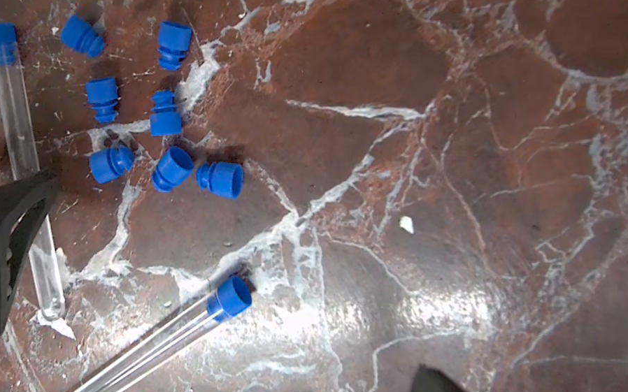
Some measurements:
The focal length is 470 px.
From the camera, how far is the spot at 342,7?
0.213 m
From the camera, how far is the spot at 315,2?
0.213 m
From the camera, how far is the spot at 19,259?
0.215 m
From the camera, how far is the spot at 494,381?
0.250 m
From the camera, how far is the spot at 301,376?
0.258 m
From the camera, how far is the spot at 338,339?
0.251 m
